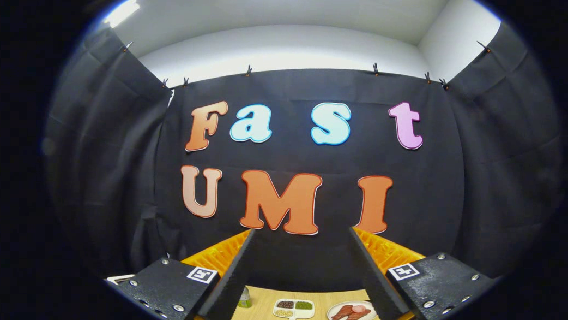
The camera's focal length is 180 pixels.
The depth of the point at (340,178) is 27.2 in.
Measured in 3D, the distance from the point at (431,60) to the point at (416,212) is 78.9 in.
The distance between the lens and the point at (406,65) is 50.8 in.
